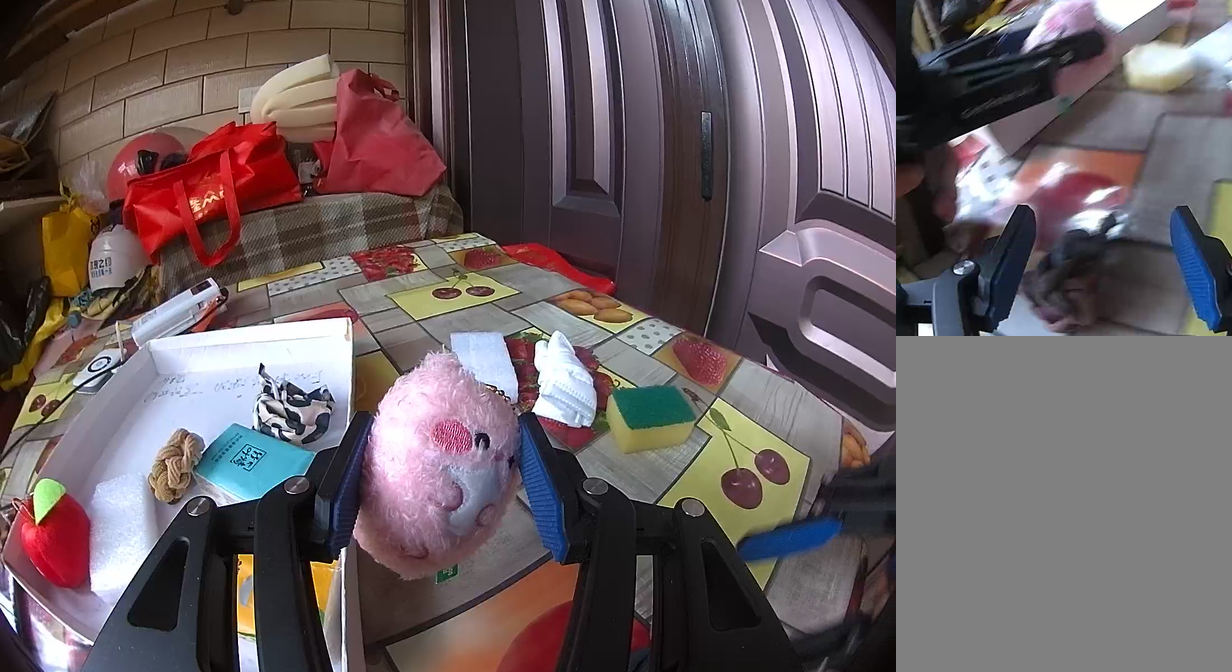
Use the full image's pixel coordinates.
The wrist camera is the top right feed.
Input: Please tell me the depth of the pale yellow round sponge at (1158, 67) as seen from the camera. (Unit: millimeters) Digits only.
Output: 255
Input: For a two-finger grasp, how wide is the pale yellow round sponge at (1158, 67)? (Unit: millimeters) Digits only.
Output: 68
